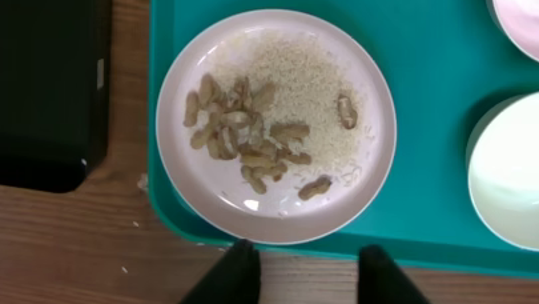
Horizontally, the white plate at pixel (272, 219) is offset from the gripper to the left.
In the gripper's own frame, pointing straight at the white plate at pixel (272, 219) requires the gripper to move down.
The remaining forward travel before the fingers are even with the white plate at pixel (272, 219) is 214 millimeters.
